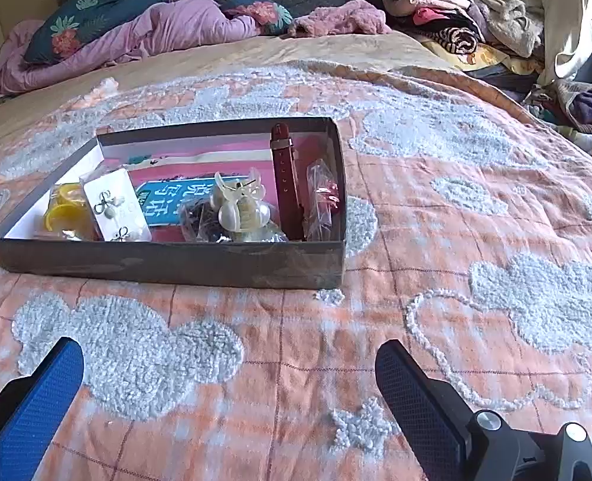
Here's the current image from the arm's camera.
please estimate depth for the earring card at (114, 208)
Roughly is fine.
0.25 m
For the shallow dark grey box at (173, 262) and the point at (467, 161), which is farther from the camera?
the point at (467, 161)
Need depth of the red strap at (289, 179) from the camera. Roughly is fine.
0.26 m
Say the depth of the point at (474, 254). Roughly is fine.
0.26 m
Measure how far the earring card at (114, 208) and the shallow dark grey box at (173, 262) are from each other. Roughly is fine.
0.07 m
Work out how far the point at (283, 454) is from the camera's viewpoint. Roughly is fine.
0.16 m
